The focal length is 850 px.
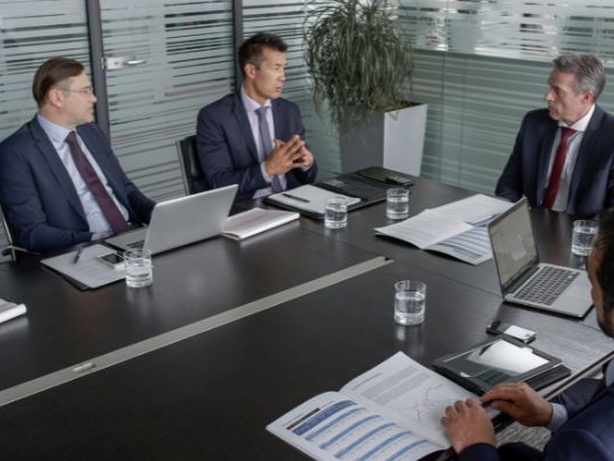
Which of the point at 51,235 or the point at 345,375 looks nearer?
the point at 345,375

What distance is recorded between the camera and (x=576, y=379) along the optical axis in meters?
2.19

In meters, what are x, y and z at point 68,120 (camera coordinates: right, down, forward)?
(-1.02, -0.47, 3.60)

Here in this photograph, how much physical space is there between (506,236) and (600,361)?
0.55m

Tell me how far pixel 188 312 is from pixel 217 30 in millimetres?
3466

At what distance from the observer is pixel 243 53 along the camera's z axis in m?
4.25

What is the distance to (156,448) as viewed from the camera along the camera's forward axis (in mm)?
1826

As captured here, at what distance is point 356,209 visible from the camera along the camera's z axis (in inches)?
137

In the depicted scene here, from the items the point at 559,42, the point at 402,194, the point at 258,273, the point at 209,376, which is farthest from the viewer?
the point at 559,42

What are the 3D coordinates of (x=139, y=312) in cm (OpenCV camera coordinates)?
(-50, 25, 252)

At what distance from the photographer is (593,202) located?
3625mm

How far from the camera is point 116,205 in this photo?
3.76 m

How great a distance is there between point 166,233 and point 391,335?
0.97 meters

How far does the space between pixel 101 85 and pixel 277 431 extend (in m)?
3.67

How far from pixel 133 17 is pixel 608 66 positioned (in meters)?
2.88

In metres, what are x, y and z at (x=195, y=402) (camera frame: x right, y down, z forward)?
(-0.27, 0.41, 2.02)

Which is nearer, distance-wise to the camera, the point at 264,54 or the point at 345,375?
the point at 345,375

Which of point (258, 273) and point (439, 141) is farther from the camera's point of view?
point (439, 141)

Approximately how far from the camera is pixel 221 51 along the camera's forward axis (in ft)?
18.6

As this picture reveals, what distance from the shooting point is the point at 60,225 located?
3.57 m

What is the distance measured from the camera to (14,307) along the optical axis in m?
2.48

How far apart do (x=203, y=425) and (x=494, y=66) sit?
433 cm

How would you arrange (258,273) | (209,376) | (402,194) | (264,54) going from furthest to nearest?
(264,54), (402,194), (258,273), (209,376)
